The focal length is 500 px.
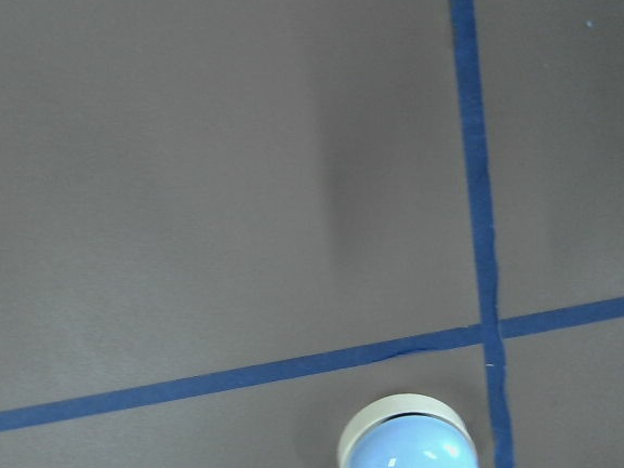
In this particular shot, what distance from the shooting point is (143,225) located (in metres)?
0.219

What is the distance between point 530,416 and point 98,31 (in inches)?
10.27

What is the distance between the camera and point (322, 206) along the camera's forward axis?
220 millimetres

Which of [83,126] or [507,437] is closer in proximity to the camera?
[83,126]

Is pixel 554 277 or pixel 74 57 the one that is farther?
pixel 554 277

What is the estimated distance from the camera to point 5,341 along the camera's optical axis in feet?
0.749

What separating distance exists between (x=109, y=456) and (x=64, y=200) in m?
0.125

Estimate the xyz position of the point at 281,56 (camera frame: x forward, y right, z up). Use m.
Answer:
(0.205, -0.012, 0.072)

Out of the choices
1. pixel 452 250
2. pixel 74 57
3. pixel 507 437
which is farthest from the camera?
pixel 507 437

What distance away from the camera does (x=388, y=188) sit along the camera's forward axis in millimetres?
219

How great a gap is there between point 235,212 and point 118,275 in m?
0.059

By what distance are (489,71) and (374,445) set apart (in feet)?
0.544

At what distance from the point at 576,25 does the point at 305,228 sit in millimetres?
141

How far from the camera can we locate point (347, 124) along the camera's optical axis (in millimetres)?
212

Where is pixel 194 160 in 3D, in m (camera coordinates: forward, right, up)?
(0.213, -0.050, 0.031)

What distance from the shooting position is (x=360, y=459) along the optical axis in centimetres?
21.7

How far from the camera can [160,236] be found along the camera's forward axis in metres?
0.220

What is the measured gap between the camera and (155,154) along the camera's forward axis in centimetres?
21.2

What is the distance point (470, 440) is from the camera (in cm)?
23.7

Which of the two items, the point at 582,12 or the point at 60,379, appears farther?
the point at 60,379

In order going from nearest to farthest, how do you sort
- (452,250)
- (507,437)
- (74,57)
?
(74,57) < (452,250) < (507,437)

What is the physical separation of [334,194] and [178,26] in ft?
0.305

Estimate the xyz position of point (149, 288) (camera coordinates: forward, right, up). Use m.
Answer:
(0.225, -0.072, -0.024)
